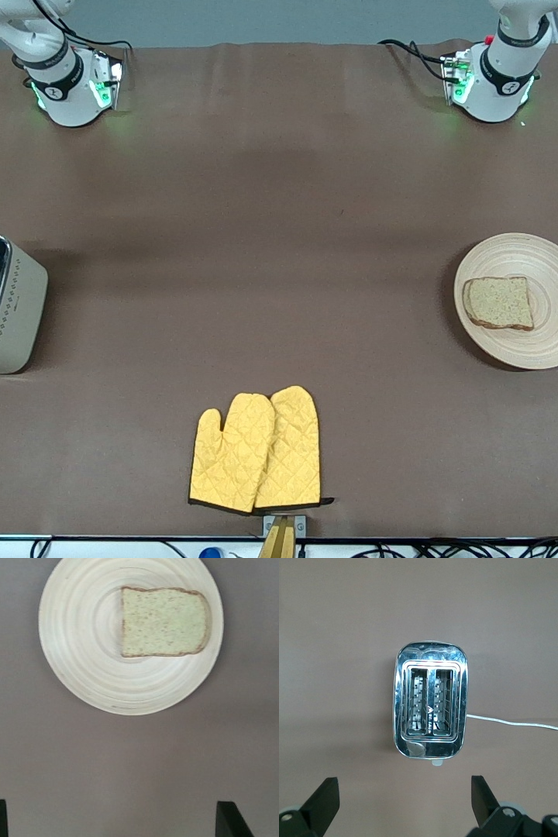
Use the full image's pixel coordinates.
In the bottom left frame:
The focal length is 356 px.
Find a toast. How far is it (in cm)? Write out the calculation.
Pixel: (163, 623)
Edges: (123, 622), (210, 622)
Span in pixels = 210 − 123 = 87 px
Real span ≈ 14.4 cm
Depth = focal length × real span / span in pixels = 356 × 14.4 / 87 = 58.9 cm
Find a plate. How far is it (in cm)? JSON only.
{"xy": [84, 647], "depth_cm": 61.9}
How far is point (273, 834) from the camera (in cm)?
69.4
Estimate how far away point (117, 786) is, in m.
0.694
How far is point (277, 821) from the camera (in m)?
0.687
